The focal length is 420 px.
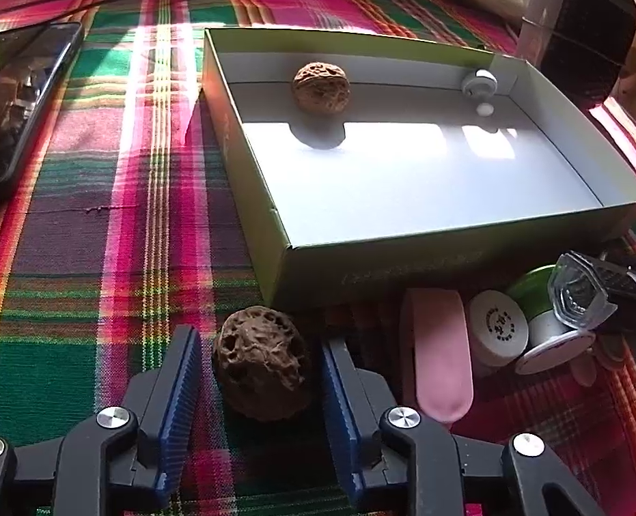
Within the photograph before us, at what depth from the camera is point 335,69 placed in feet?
0.673

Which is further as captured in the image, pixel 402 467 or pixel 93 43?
pixel 93 43

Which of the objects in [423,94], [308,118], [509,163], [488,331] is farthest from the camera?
[423,94]

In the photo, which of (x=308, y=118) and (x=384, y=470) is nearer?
(x=384, y=470)

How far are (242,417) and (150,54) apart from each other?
0.727 feet

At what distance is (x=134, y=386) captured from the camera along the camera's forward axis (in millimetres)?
90

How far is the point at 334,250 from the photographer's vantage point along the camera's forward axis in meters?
0.118

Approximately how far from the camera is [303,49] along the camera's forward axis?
0.217m

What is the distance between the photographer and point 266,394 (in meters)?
0.106

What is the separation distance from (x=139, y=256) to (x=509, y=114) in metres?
0.269

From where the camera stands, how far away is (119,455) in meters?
0.069

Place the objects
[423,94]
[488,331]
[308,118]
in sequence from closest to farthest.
1. [488,331]
2. [308,118]
3. [423,94]

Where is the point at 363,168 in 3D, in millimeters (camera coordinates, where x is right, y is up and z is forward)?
(22, 43, 198)

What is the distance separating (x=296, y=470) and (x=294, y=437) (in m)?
0.011

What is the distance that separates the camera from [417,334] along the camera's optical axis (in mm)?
125

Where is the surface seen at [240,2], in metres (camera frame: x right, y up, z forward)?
(-0.059, 0.215, 0.303)

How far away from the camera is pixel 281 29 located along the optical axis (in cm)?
20.3

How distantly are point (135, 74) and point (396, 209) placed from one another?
0.165m

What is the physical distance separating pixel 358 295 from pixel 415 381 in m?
0.041

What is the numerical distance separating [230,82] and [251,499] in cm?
20.4

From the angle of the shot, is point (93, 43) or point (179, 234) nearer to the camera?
point (179, 234)

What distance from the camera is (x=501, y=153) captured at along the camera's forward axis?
0.790 ft

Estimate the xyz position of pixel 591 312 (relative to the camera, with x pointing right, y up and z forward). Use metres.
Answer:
(0.095, -0.020, 0.123)
